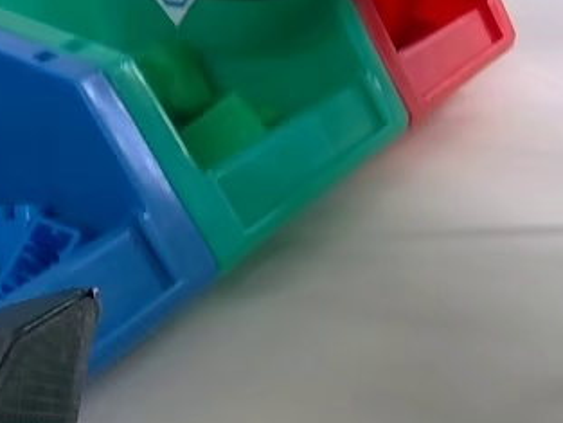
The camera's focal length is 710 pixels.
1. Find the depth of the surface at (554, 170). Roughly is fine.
31 centimetres
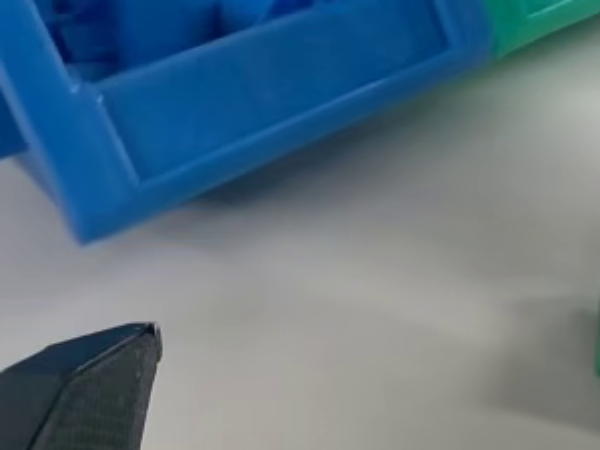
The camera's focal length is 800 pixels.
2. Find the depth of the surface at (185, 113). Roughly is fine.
17 centimetres
